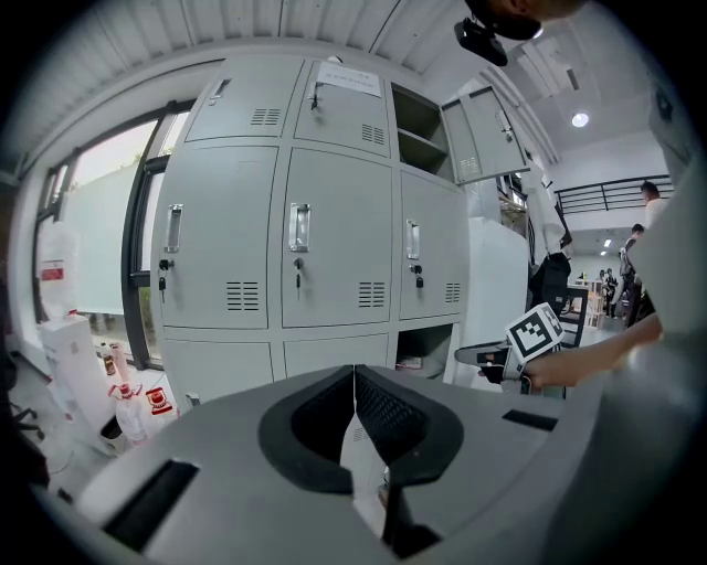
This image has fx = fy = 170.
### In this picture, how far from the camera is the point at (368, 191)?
38.4 cm

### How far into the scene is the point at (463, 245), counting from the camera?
50.1 cm

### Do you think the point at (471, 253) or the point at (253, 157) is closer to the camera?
the point at (253, 157)

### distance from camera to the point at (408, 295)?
43.7 cm

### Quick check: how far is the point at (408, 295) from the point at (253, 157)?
51.5 cm

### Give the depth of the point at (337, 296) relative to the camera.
37.7 cm

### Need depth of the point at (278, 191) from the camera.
32.0 cm

